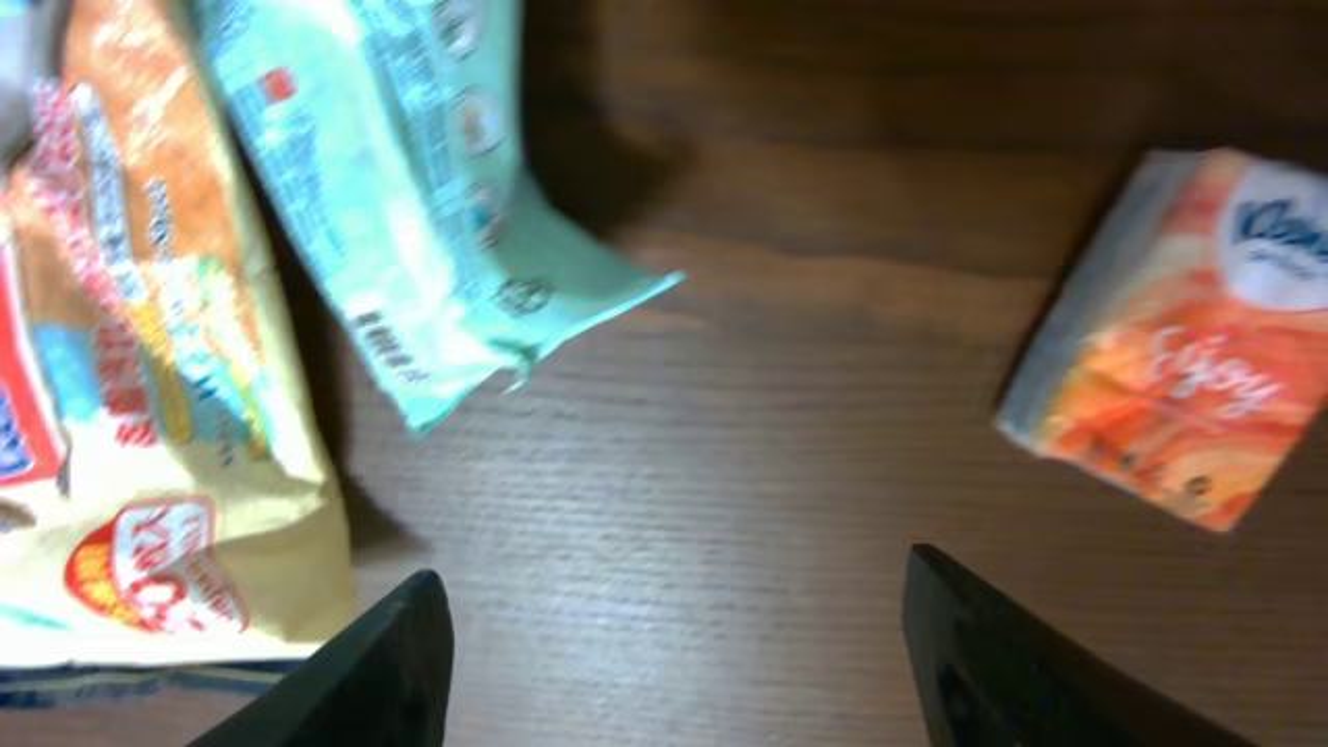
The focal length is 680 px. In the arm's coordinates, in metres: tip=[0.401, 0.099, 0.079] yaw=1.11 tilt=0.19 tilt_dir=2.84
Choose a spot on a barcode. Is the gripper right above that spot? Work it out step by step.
Barcode: at (380, 339)
Spot straight below the gripper: (669, 423)
Offset right in the image ≈ -0.063 m
Offset up in the image ≈ 0.028 m
Image right, in the arm's axes = (cos(yaw), sin(yaw)) = (cos(1.11), sin(1.11)) = (0.445, 0.896)
Image up, in the arm's axes = (-sin(yaw), cos(yaw)) = (-0.896, 0.445)
Move = offset right * image right + offset up * image up = -0.063 * (0.445, 0.896) + 0.028 * (-0.896, 0.445) = (-0.053, -0.044) m
New position = tip + move = (0.401, 0.099) + (-0.053, -0.044) = (0.348, 0.055) m
Distance to move = sqrt((-0.053)^2 + (-0.044)^2) = 0.069 m
Lined up (within 0.02 m)? 0.069 >= 0.02, so no
